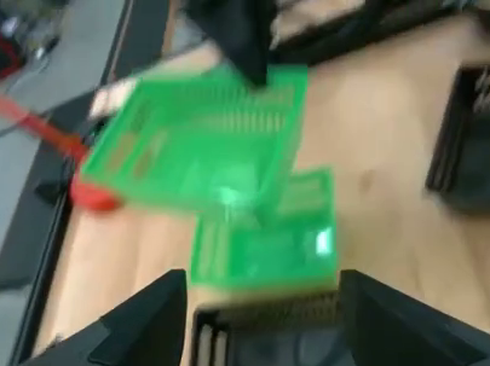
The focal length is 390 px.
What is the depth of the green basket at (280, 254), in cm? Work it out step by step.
Physical size ≈ 14.9 cm
Edges: (196, 234), (335, 226)
Size in pixels = √((335 − 196)² + (234 − 226)²) = 139 px
Depth = focal length × physical size / size in pixels = 390 × 14.9 / 139 = 41.8 cm
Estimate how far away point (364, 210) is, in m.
0.41
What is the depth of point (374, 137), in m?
0.46
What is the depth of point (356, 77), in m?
0.52
